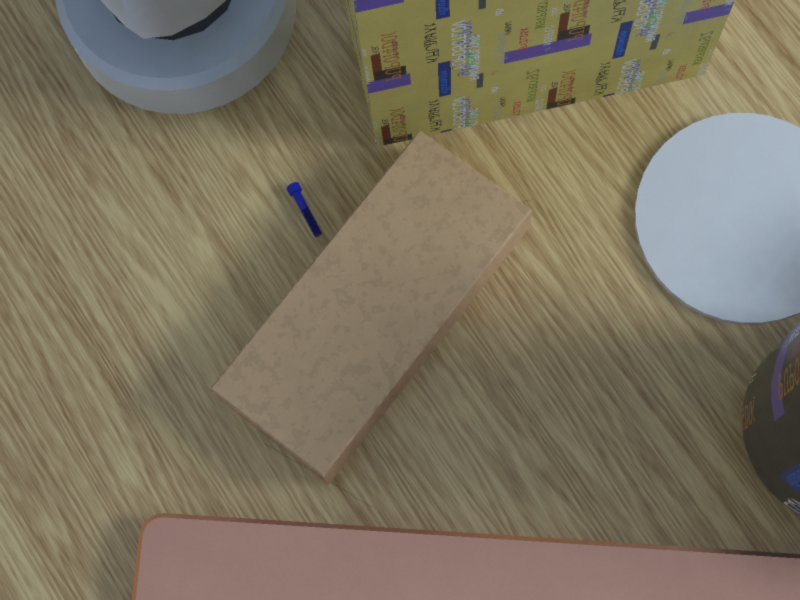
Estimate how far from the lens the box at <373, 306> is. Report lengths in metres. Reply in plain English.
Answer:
That's 0.600 m.
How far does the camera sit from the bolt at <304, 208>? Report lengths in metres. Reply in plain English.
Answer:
Around 0.634 m.
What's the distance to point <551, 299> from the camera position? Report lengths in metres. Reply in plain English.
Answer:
It's about 0.624 m away.
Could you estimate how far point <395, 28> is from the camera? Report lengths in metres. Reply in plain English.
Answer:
Depth: 0.532 m.
